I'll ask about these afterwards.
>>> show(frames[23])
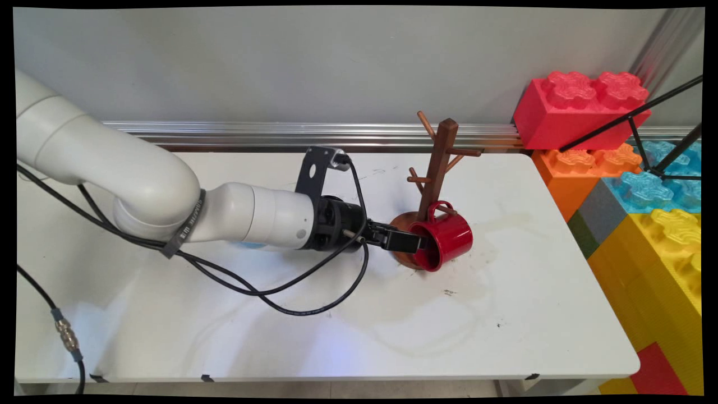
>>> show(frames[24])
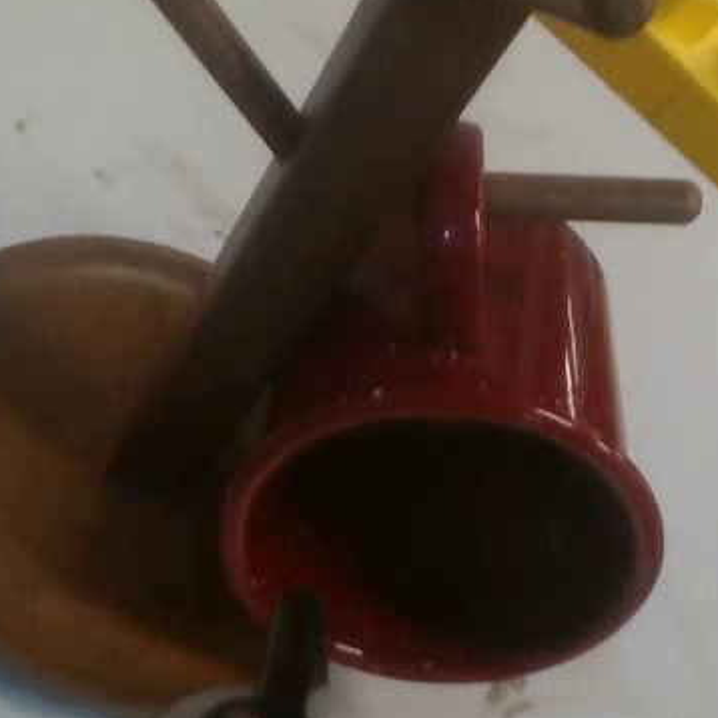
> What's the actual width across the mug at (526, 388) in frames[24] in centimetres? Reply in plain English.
Edge to edge, the mug at (526, 388) in frames[24] spans 9.1 centimeters.
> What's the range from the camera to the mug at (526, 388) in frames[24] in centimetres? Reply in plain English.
The mug at (526, 388) in frames[24] appears at a camera distance of 24.3 centimeters.
